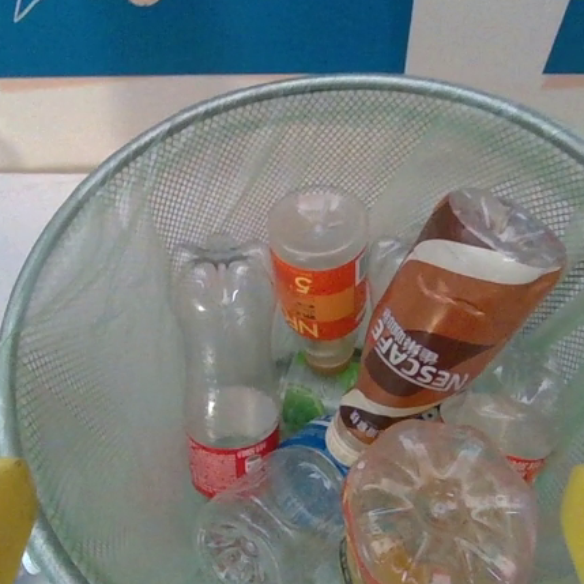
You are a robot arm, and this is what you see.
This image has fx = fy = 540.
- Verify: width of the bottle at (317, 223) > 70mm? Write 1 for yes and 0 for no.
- 0
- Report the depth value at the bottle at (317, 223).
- 29.7cm
